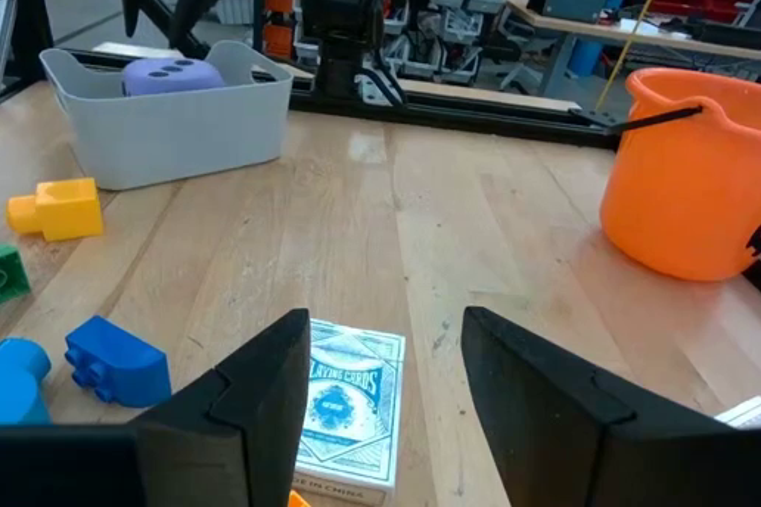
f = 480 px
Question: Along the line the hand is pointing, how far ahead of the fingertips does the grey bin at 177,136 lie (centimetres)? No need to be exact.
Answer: 30 cm

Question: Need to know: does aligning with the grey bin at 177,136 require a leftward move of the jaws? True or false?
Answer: true

